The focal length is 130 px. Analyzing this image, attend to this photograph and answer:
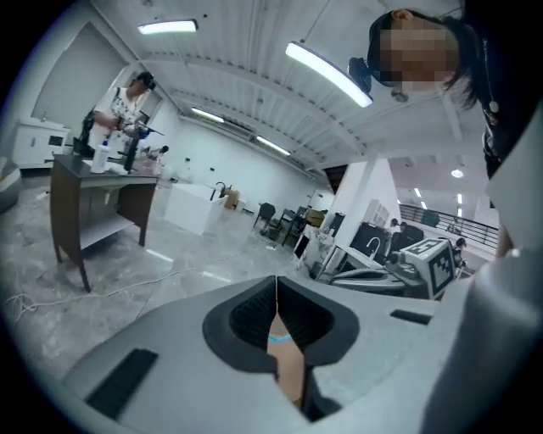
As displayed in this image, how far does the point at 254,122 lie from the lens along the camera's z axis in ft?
10.280

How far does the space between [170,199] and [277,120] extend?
2.971m

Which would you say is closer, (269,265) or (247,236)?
(269,265)

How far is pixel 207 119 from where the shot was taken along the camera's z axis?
11.756 feet

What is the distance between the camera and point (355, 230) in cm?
203.6

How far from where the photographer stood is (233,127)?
3748 millimetres

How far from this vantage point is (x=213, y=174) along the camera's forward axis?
14.197 feet

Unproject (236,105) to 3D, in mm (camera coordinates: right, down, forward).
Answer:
(-942, -2865, 2697)

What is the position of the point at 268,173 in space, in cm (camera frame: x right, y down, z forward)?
(-14.2, -155.8, 469.4)

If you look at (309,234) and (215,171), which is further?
(215,171)

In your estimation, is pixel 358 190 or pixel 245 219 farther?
pixel 245 219

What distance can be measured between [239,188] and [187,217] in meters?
3.098

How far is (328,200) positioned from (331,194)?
316 mm

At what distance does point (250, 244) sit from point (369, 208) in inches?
126.00

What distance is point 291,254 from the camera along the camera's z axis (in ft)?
8.880

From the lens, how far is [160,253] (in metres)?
1.025

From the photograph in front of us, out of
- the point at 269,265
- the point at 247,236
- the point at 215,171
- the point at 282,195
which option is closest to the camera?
the point at 269,265

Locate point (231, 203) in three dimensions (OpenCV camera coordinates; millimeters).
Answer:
(-1399, -397, 4245)

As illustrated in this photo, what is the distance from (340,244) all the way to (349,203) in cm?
153.0

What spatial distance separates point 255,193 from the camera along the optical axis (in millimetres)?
4767

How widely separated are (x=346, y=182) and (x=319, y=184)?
7.802 feet

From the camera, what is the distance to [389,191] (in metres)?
3.127

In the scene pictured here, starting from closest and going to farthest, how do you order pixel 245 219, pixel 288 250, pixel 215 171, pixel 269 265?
pixel 269 265 < pixel 288 250 < pixel 245 219 < pixel 215 171
